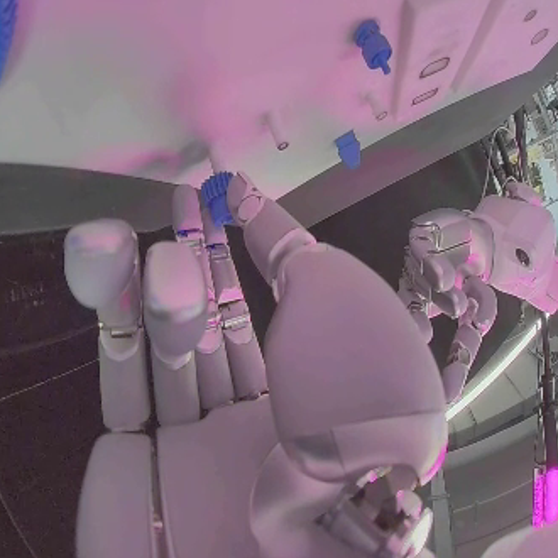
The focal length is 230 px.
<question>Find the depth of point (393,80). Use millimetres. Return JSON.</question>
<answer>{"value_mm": 125}</answer>
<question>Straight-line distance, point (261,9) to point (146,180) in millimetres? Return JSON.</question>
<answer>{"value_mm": 110}</answer>
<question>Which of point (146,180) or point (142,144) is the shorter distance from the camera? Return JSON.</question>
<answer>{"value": "point (142,144)"}</answer>
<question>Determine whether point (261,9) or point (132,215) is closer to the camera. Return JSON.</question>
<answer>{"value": "point (261,9)"}</answer>
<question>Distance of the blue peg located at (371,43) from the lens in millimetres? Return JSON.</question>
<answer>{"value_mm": 79}</answer>
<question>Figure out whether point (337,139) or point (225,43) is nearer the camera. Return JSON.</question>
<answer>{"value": "point (225,43)"}</answer>
